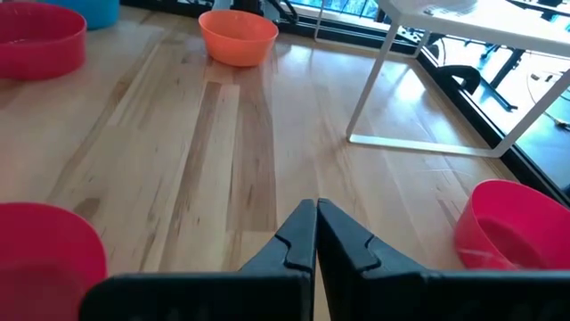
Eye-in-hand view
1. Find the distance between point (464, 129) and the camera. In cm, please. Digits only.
43.6
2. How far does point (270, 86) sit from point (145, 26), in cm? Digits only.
24.8
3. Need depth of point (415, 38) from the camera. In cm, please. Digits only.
63.7
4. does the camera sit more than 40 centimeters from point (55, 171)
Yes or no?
no
